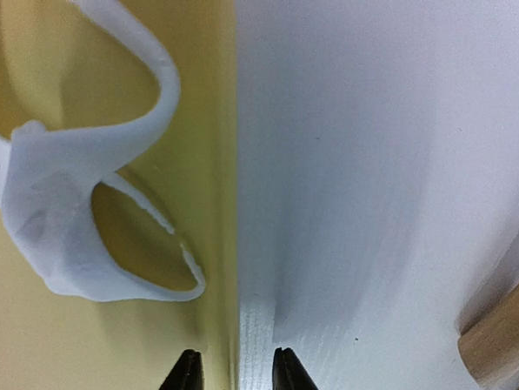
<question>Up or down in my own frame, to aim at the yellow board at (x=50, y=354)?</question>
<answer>It has to go down to point at the yellow board at (x=50, y=354).</answer>
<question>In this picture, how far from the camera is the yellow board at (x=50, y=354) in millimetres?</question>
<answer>About 107 mm.</answer>
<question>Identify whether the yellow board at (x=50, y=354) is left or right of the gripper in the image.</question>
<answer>Hmm, left.</answer>
